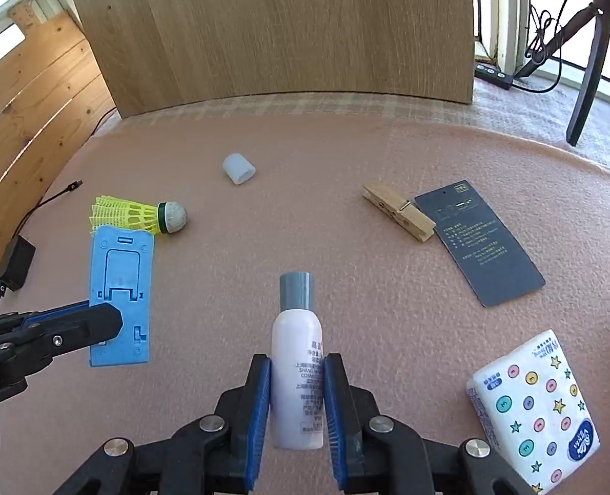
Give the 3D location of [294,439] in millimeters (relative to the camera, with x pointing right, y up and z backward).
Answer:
(-3, -67, -97)

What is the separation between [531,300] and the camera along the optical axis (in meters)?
0.157

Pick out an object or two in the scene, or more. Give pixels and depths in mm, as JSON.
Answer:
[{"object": "tissue pack", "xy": [533, 408], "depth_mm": 103}, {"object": "grey cap", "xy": [297, 292], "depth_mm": 128}]

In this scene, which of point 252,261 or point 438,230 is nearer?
point 438,230

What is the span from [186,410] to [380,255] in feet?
0.522

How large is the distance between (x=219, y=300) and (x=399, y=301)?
119 mm

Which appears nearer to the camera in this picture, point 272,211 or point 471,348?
point 471,348

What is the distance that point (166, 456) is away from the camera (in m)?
0.058

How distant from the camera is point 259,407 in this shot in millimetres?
84

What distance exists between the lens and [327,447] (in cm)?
14.2

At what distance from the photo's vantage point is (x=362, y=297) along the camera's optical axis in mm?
186

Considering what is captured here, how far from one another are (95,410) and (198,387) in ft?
0.333

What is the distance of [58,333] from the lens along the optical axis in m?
0.109

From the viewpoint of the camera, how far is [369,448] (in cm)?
6.8

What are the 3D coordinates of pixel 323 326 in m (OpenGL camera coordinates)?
(0.011, -0.046, -0.182)

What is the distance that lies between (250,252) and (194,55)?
308 mm

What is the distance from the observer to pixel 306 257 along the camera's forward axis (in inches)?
8.34

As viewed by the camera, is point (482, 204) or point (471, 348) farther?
point (482, 204)
